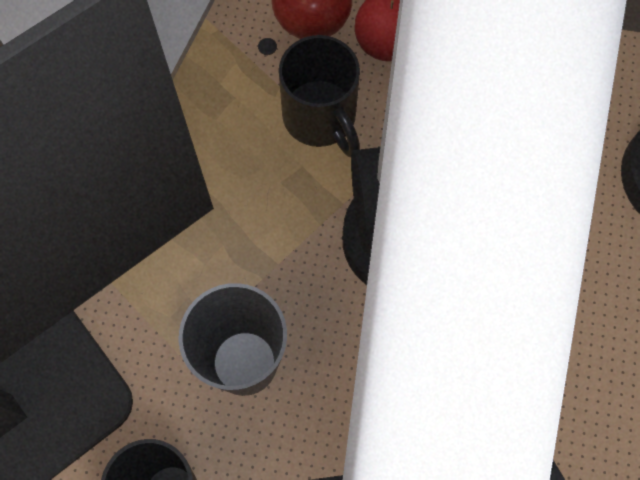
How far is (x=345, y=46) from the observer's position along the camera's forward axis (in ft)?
2.50

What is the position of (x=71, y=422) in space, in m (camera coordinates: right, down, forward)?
(-0.213, 0.157, 0.725)

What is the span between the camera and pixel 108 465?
61.4 centimetres

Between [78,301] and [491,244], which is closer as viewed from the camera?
[491,244]

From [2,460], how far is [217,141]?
0.35 metres

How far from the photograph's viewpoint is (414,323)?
237 millimetres

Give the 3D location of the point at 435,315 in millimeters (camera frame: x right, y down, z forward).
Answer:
(32, 21, 234)

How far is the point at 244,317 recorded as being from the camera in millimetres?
720

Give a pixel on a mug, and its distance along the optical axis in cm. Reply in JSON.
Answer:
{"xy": [320, 82], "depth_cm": 84.0}

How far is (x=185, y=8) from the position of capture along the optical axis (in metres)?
0.86

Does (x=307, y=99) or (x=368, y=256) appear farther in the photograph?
(x=307, y=99)

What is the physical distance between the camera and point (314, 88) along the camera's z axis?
32.97 inches

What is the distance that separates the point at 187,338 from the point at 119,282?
147 millimetres

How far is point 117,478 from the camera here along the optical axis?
0.64 meters

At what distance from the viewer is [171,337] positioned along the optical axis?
76.0 centimetres

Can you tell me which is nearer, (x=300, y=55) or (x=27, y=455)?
(x=27, y=455)

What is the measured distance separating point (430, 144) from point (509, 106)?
0.92 inches

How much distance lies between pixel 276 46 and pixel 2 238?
41.7 cm
